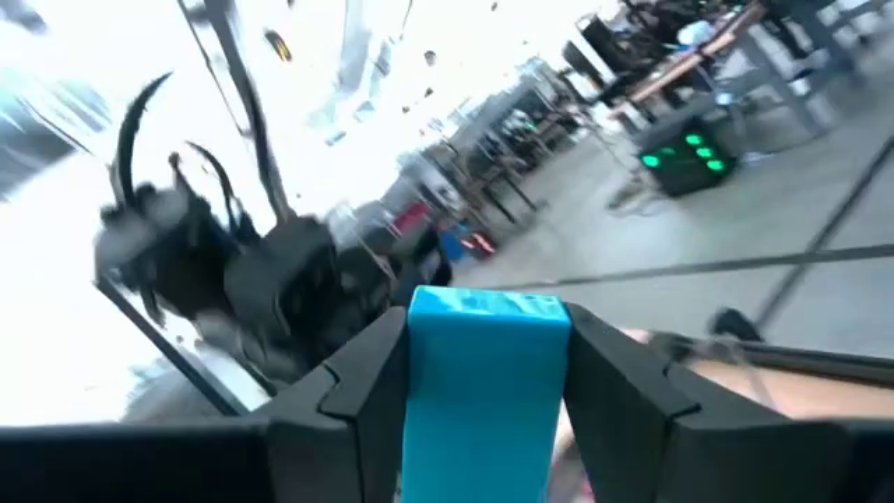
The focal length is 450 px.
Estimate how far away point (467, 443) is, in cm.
9.5
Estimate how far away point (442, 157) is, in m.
5.476
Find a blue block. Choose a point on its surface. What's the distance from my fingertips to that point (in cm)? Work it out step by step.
Where the fingertips would meet: pixel (489, 325), depth ≈ 10.9 cm
Blue block: pixel (489, 336), depth ≈ 8.8 cm
Forward = object depth - fingertip depth = 8.8 - 10.9 = -2.1 cm
Right of the fingertips ≈ -0.2 cm
Down from the fingertips ≈ -0.1 cm
Distance = √(forward² + right² + down²) = √((-2.1)² + (-0.2)² + (-0.1)²) = 2.1 cm
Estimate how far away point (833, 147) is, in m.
2.444
